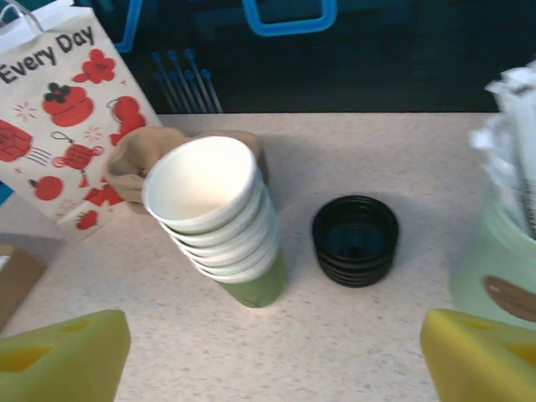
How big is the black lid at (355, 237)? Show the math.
Real size ~ 10.0 cm
Edges: (355, 195), (355, 286)
Size in the image = 286 - 195 = 91 px
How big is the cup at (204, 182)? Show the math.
Real size ~ 8.7 cm
Edges: (154, 216), (251, 152)
Size in the image = sqrt((251 - 154)**2 + (216 - 152)**2) = 116 px
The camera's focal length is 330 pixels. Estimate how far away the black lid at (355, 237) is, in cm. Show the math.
Distance = focal length * real size / size in the image = 330 * 10.0 / 91 = 36.3 cm
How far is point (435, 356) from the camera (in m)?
0.086
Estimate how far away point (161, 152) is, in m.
0.479
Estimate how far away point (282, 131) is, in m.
0.575
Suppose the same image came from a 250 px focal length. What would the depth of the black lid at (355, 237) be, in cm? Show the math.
Distance = focal length * real size / size in the image = 250 * 10.0 / 91 = 27.5 cm
